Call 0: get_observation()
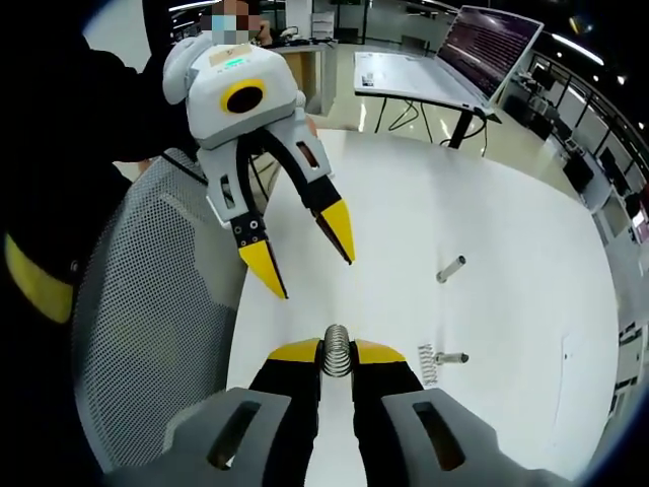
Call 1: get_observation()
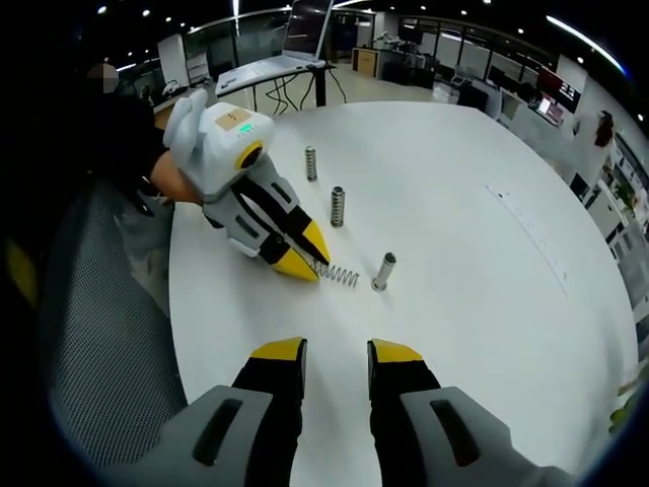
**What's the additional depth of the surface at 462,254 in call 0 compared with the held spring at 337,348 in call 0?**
17.6 centimeters

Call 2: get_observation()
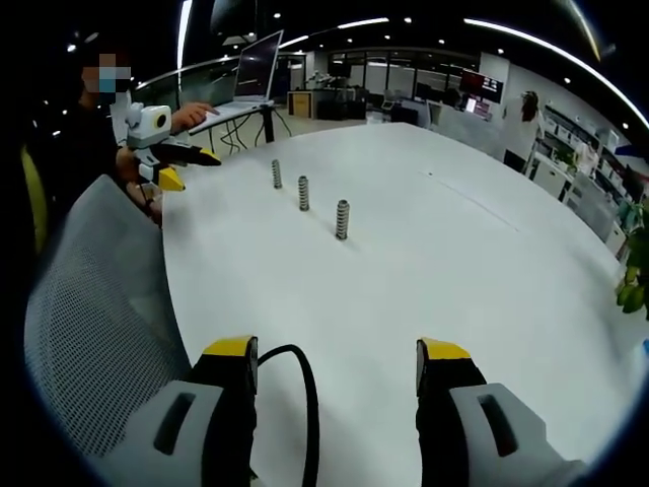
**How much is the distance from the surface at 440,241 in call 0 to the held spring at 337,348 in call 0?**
25.2 centimeters

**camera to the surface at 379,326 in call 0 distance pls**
23.8 centimeters

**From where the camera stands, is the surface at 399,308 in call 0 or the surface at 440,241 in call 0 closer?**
the surface at 399,308 in call 0

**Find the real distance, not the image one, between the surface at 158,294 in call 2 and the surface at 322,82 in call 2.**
557.0 centimeters

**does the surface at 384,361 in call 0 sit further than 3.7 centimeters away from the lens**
yes

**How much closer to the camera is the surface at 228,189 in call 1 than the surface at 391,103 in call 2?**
415.1 centimeters

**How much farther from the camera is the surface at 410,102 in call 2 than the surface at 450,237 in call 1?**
331.4 centimeters

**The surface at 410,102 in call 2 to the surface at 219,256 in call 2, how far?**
486.0 centimeters

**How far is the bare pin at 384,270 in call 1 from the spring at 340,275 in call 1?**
6.0 centimeters

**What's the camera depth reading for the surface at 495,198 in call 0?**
34.5 centimeters

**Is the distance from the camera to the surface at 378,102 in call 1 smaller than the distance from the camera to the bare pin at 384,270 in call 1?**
no

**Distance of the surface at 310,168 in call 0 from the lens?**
15.2 centimeters

